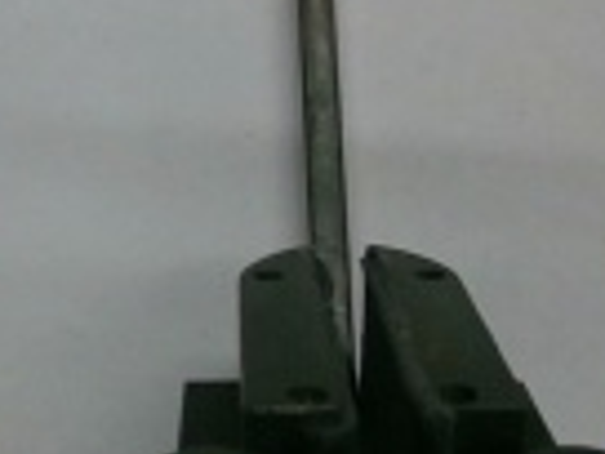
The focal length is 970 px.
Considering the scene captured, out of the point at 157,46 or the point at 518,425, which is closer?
the point at 518,425

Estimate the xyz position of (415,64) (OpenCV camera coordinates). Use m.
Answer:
(0.016, -0.024, 0.143)

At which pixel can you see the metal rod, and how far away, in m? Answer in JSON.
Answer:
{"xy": [313, 15], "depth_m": 0.145}

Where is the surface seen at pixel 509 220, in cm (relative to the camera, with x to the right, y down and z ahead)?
(2.7, -0.1, 12.8)

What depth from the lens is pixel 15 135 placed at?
0.421ft

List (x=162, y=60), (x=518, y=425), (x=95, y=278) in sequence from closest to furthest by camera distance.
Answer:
1. (x=518, y=425)
2. (x=95, y=278)
3. (x=162, y=60)

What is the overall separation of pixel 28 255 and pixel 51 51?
35 millimetres

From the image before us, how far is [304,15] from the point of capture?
0.478ft

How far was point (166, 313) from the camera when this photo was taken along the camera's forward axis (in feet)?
0.377

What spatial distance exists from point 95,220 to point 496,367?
0.201 ft

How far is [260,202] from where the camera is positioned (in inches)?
4.96

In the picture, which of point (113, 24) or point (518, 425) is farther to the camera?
point (113, 24)

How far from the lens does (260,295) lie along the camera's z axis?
0.090 m

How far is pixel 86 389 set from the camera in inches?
4.27

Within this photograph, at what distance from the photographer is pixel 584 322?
120 mm

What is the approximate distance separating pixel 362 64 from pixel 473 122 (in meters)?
0.018

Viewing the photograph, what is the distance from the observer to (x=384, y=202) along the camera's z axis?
0.128 metres

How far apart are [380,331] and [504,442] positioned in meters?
0.017
